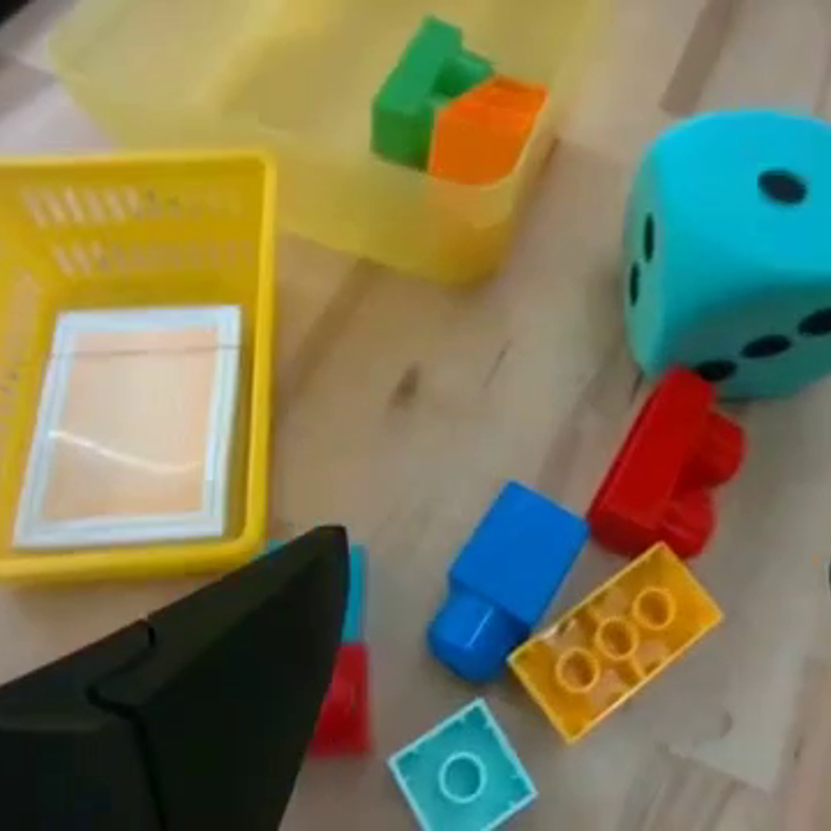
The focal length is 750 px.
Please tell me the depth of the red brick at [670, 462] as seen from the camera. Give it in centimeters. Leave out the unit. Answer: 25
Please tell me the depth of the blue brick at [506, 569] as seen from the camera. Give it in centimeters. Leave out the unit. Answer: 23
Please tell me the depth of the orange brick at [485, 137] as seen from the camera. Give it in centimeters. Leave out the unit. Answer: 28
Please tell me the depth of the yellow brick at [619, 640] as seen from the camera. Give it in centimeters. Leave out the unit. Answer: 24
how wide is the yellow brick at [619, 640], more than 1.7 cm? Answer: Yes
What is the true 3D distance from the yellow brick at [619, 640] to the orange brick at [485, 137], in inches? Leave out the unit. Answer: 7
